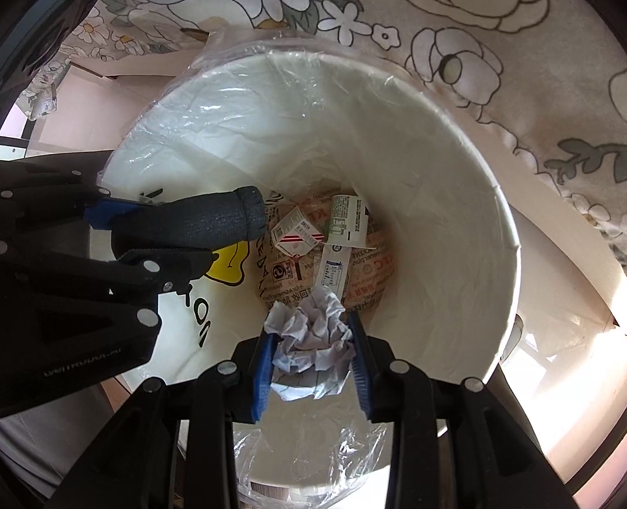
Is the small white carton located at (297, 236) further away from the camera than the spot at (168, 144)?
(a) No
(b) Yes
(b) Yes
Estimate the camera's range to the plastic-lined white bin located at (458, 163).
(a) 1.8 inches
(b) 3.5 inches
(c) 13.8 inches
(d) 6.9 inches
(b) 3.5 inches
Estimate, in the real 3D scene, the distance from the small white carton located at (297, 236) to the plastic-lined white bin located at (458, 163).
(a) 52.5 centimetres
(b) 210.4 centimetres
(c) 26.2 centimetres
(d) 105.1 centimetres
(c) 26.2 centimetres
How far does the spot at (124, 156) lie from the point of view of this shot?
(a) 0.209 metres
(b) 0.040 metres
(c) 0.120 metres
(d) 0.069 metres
(c) 0.120 metres
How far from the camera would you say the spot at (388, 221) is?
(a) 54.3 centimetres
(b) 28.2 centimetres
(b) 28.2 centimetres
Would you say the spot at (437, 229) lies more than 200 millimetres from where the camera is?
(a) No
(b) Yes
(a) No
